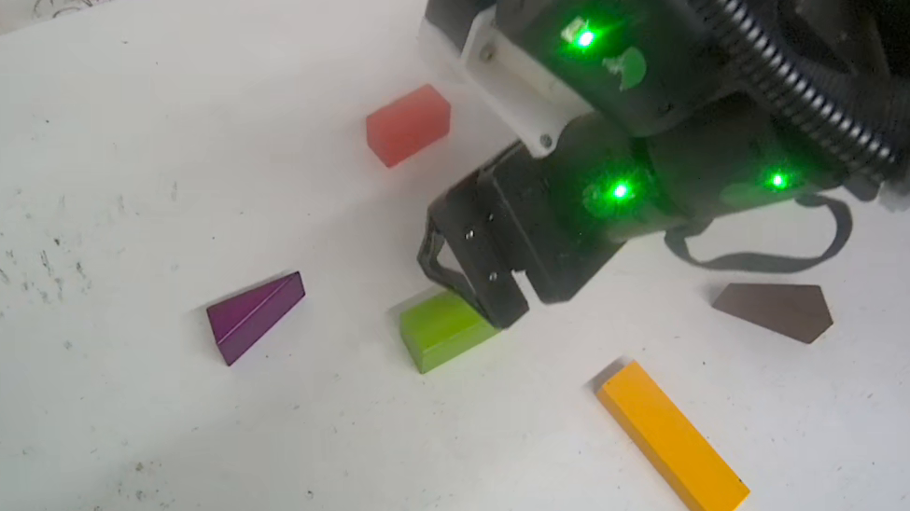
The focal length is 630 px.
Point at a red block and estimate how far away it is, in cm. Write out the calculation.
Location: (408, 122)
Endpoints: (369, 147), (447, 102)
Apparent size = sqrt((447 - 369)**2 + (147 - 102)**2) = 90 px
Real size ~ 6.7 cm
Distance = focal length * real size / apparent size = 630 * 6.7 / 90 = 46.9 cm
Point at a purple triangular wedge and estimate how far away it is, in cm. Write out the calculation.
Location: (240, 317)
Endpoints: (215, 337), (299, 301)
Apparent size = sqrt((299 - 215)**2 + (337 - 301)**2) = 91 px
Real size ~ 5.7 cm
Distance = focal length * real size / apparent size = 630 * 5.7 / 91 = 39.5 cm
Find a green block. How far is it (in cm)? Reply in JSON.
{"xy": [445, 328], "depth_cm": 37.8}
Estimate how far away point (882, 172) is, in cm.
16.8
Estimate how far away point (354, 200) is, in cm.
45.8
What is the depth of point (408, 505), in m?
0.35
